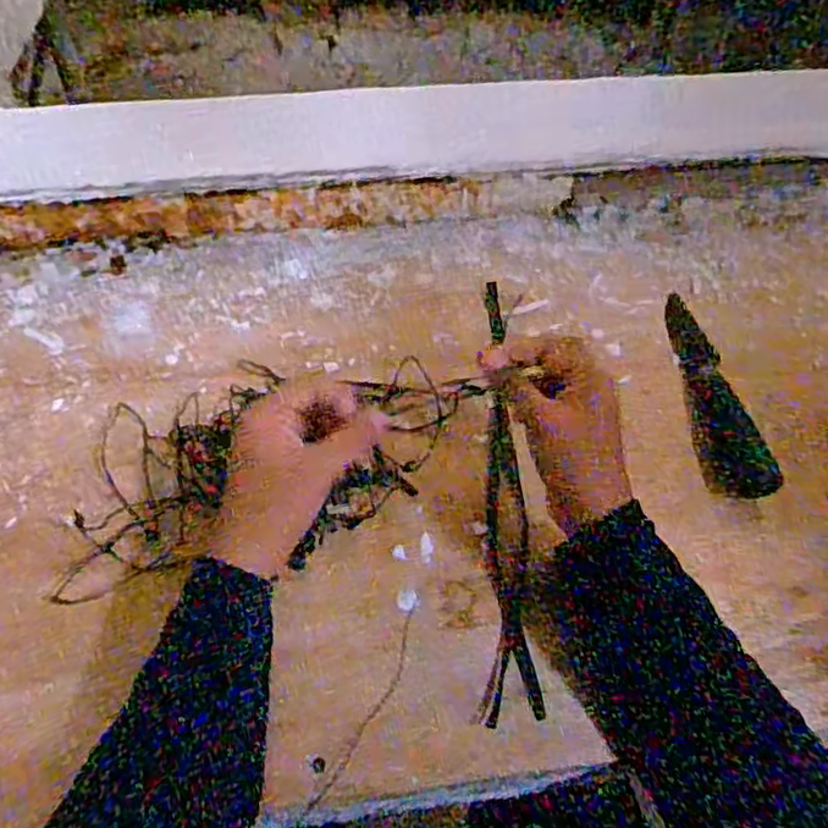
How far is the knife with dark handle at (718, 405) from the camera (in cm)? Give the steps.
Edges: (666, 300), (771, 495)
Actual size ≈ 17.2 cm
Size in pixels = √((771 − 666)² + (495 − 300)²) = 221 px
Focal length ≈ 740 px
Depth = focal length × actual size ÷ size in pixels = 740 × 17.2 ÷ 221 = 57.6 cm
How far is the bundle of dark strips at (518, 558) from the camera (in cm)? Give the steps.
Edges: (492, 280), (492, 729)
Actual size ≈ 31.5 cm
Size in pixels = 729 − 280 = 449 px
Depth = focal length × actual size ÷ size in pixels = 740 × 31.5 ÷ 449 = 51.9 cm
